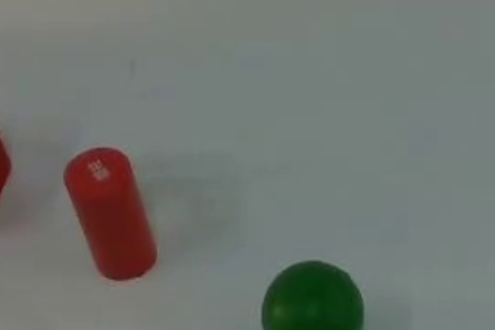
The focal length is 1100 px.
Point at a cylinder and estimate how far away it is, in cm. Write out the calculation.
Position in the image: (100, 175)
Edge pixels: (80, 224), (142, 203)
Span in pixels = sqrt((142 - 80)**2 + (224 - 203)**2) = 65 px
Physical span ~ 2.8 cm
Depth = focal length * physical span / span in pixels = 1100 * 2.8 / 65 = 47.4 cm
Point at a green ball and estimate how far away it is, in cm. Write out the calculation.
Position in the image: (311, 305)
Edge pixels: (262, 312), (364, 312)
Span in pixels = 364 - 262 = 102 px
Physical span ~ 4.2 cm
Depth = focal length * physical span / span in pixels = 1100 * 4.2 / 102 = 45.3 cm
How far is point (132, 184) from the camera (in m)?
0.476
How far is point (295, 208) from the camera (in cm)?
53.5
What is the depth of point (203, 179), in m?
0.551
